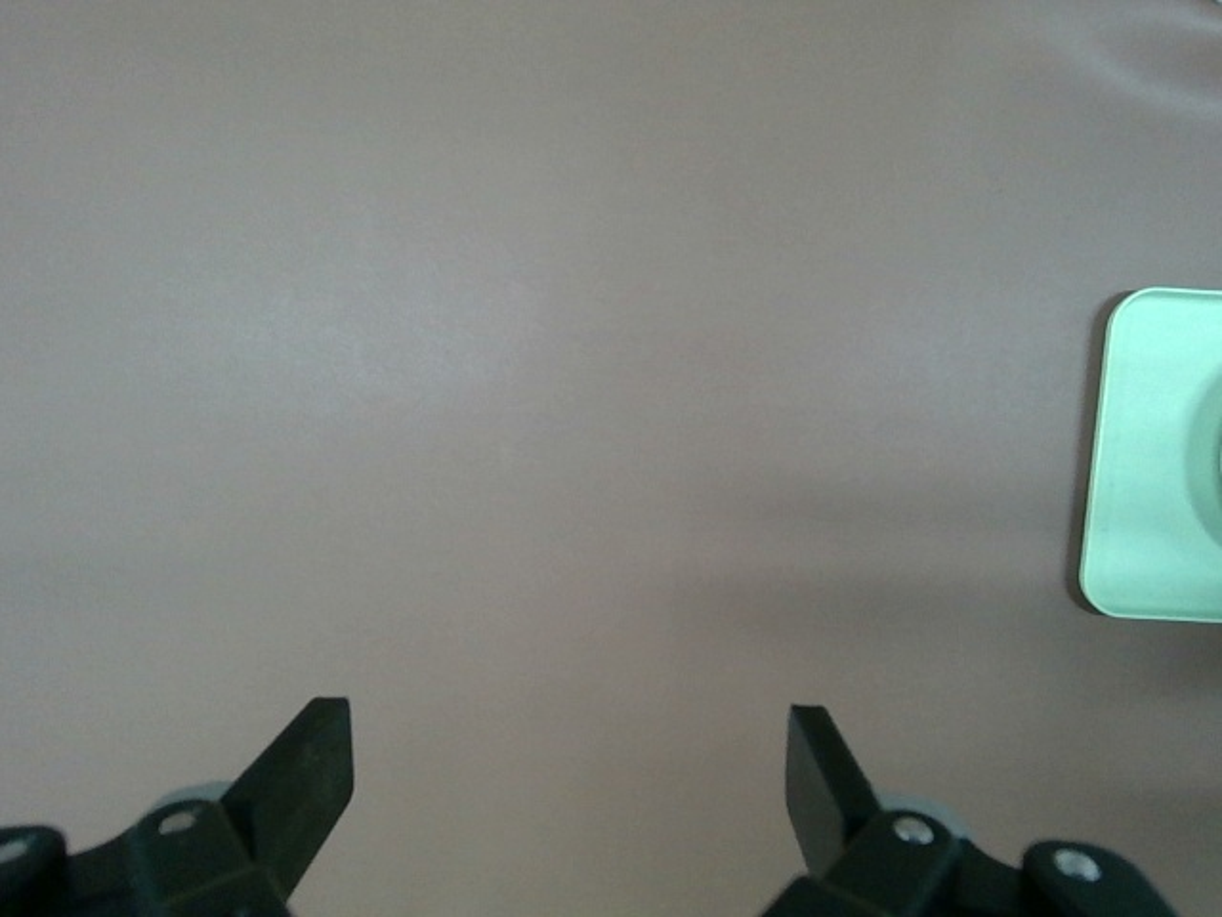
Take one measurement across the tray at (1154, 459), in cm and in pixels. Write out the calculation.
True span ≈ 26.8 cm
Opposite edges: (1149, 289), (1149, 619)
Span in the image = 619 − 289 = 330 px
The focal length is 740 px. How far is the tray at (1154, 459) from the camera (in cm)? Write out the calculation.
Depth = focal length × true span / span in the image = 740 × 26.8 / 330 = 60.1 cm
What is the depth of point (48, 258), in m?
0.576
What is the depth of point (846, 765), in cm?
12.3
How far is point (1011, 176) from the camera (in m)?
0.581
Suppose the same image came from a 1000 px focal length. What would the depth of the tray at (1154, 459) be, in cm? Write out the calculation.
Depth = focal length × true span / span in the image = 1000 × 26.8 / 330 = 81.2 cm
